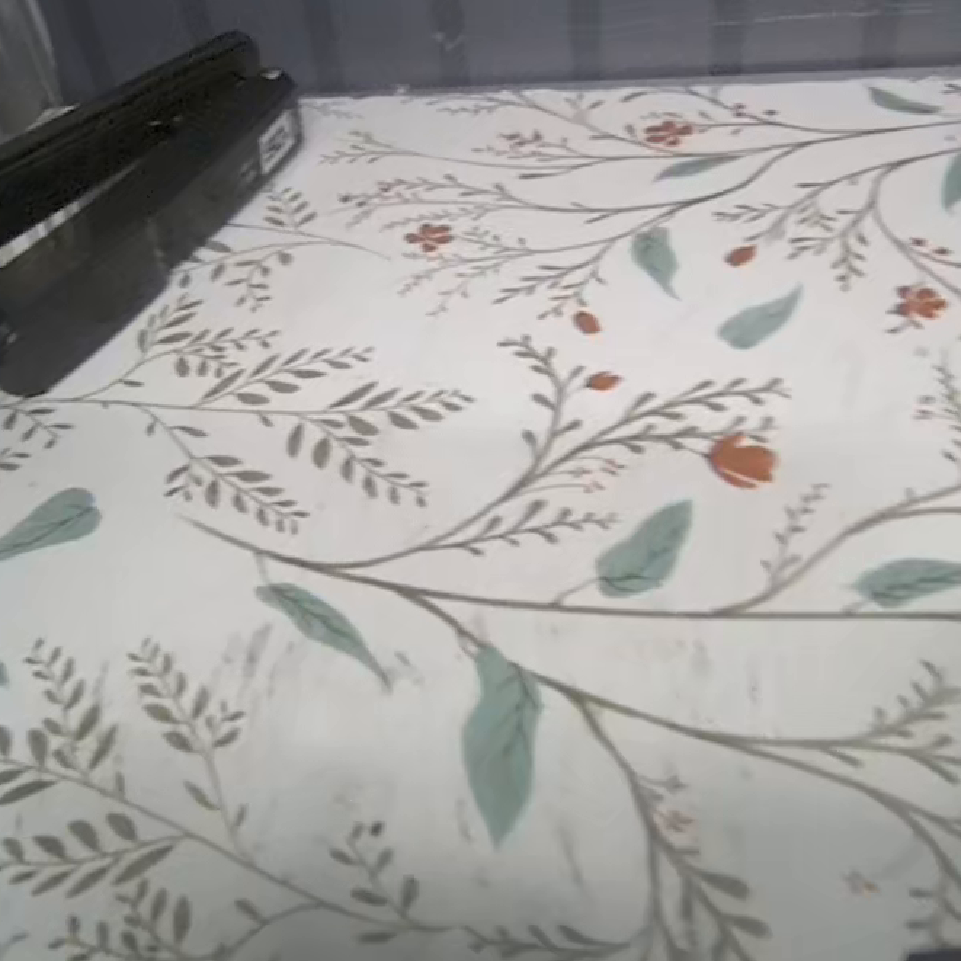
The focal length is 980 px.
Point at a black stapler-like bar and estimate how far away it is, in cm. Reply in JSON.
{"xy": [28, 256], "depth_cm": 28.6}
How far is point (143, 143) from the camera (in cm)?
33.0
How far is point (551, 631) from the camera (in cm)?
20.9
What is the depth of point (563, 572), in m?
0.219
